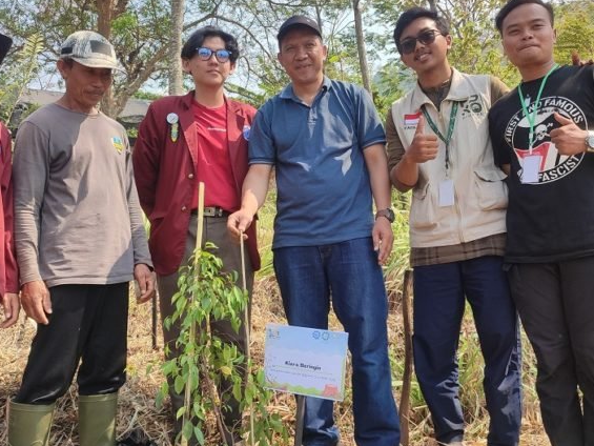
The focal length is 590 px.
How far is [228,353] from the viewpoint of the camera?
235cm

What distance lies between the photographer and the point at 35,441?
2604mm

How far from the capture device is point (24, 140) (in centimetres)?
263

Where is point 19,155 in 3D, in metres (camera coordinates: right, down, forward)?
(-1.27, -0.31, 2.62)

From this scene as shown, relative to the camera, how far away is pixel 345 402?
3633mm

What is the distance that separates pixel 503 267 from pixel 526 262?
0.14 metres

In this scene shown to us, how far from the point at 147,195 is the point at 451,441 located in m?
2.02

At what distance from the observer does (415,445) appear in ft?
10.4

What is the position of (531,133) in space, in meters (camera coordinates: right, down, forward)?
(1.02, -0.39, 2.65)

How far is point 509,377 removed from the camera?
9.07 feet

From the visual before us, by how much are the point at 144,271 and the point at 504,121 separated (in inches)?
72.9

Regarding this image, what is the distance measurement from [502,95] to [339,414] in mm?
2001

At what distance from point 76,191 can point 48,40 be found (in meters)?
13.2

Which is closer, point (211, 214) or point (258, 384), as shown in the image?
point (258, 384)

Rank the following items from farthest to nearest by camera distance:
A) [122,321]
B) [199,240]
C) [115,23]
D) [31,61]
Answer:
[115,23] > [31,61] > [122,321] > [199,240]

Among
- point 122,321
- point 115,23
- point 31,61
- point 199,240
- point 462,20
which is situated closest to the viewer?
point 199,240

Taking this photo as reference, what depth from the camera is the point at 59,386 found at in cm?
264

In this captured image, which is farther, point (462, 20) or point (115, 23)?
point (115, 23)

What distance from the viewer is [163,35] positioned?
14.9 m

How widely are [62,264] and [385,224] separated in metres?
1.51

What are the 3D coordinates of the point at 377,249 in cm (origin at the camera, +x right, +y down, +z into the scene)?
(38, 13, 283)

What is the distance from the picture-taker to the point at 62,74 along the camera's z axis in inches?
110

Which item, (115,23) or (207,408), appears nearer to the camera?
(207,408)
